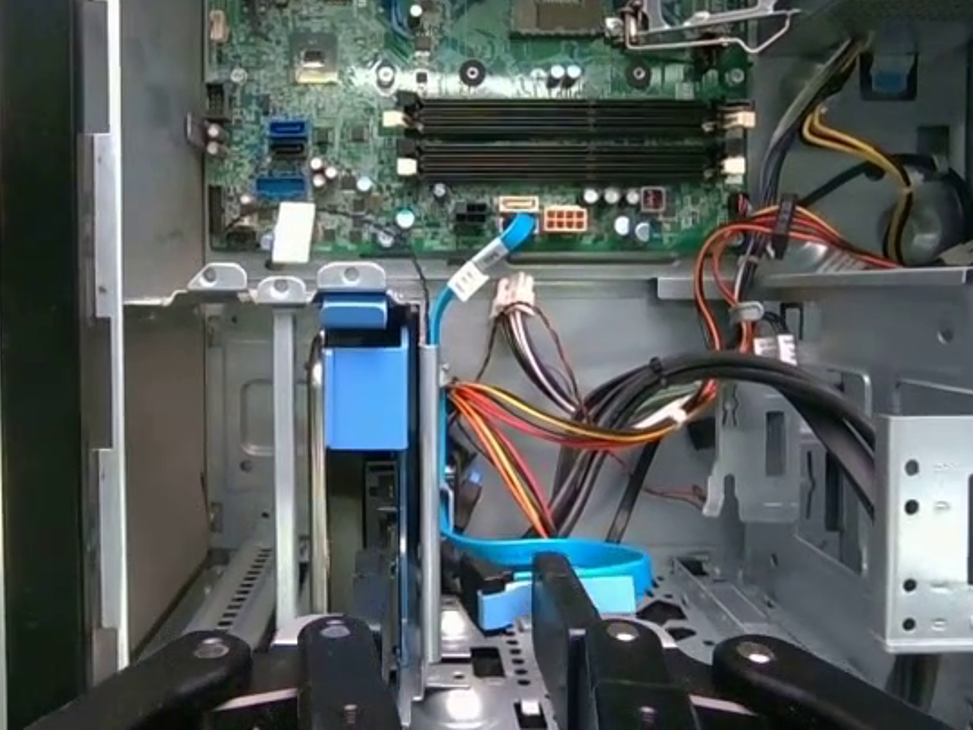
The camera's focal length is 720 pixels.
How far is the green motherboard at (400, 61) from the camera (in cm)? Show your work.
True span ≈ 24.3 cm
Endpoints: (208, 61), (746, 61)
Span in pixels = 746 − 208 = 538 px
Distance = focal length × true span ÷ span in pixels = 720 × 24.3 ÷ 538 = 32.5 cm
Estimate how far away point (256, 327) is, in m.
0.337
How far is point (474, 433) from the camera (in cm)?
28.2
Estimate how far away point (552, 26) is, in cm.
31.9
